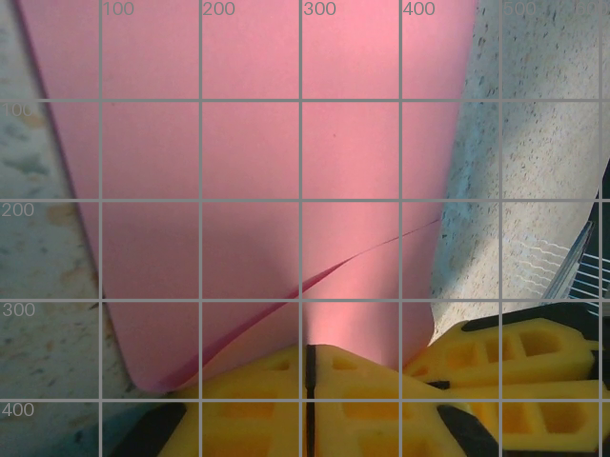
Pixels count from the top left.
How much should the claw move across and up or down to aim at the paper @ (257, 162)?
left 9 millimeters, up 54 millimeters
